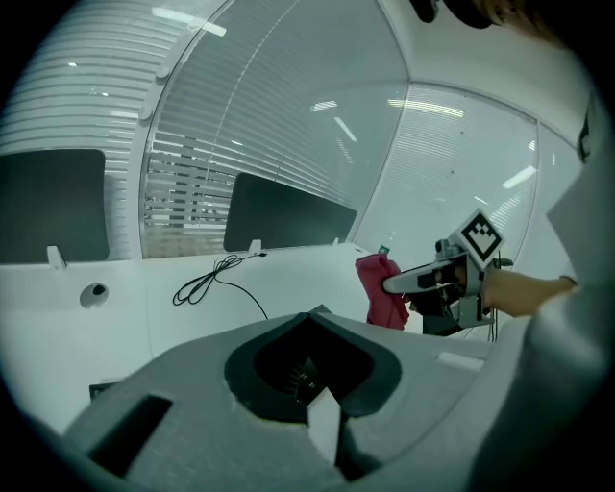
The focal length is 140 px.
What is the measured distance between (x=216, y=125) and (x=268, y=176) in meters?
0.213

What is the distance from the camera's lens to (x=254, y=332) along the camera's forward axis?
6.7cm

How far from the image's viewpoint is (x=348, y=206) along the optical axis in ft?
2.880

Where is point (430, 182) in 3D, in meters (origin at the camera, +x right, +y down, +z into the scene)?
(0.861, -0.435, 0.800)

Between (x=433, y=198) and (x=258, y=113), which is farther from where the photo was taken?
(x=433, y=198)

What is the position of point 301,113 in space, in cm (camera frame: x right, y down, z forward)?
(-2.3, -44.2, 39.5)

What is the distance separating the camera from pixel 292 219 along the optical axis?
546mm

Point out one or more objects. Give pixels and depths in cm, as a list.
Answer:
- cloth (378, 288): 21.0 cm

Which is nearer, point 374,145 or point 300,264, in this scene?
point 300,264

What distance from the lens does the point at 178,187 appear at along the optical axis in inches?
10.58

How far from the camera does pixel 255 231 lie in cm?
44.8

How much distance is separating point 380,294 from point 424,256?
94.9cm

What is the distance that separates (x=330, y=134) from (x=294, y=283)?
1.974 feet

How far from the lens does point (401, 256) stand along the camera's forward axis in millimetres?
955

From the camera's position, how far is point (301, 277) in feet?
1.507

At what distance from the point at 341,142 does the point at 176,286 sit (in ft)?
2.601

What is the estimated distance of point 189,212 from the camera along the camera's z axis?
0.314m

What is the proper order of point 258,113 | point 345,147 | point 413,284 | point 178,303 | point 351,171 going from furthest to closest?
1. point 351,171
2. point 345,147
3. point 258,113
4. point 178,303
5. point 413,284
